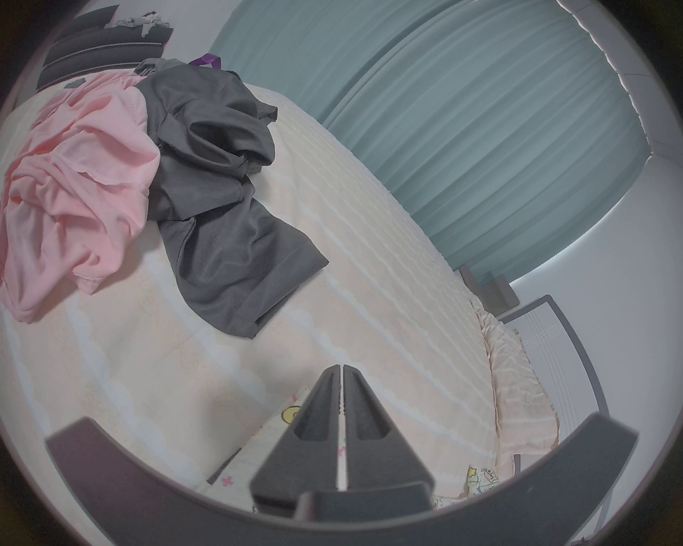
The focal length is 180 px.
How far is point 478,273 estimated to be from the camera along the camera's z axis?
1.249 meters

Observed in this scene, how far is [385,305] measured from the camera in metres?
0.291

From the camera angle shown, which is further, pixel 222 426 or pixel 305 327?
pixel 305 327

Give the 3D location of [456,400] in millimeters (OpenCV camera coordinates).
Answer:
(231, 253, 282)

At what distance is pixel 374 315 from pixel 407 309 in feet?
0.361

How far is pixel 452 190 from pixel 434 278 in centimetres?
77.2

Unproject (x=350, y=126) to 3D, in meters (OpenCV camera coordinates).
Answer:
(0.066, -0.913, 0.958)

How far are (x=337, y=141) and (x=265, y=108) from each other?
725 millimetres

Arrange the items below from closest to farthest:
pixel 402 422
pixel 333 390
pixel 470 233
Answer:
pixel 333 390 → pixel 402 422 → pixel 470 233

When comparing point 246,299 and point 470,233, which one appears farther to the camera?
point 470,233

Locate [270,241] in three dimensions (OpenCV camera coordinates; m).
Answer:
(-0.068, -0.031, 0.173)

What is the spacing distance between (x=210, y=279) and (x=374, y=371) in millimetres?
195

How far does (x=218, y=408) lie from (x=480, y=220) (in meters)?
1.435

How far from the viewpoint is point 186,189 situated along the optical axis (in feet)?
0.406

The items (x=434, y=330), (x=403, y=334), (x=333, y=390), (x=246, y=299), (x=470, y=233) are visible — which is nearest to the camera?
(x=333, y=390)

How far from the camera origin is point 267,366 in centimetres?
13.2

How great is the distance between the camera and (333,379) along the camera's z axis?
81mm

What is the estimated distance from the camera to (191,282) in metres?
0.116

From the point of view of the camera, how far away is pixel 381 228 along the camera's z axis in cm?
47.8

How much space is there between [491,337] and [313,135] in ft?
3.604

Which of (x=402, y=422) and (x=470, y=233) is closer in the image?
(x=402, y=422)

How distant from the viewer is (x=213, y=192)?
0.142 metres

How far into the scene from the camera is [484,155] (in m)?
0.799
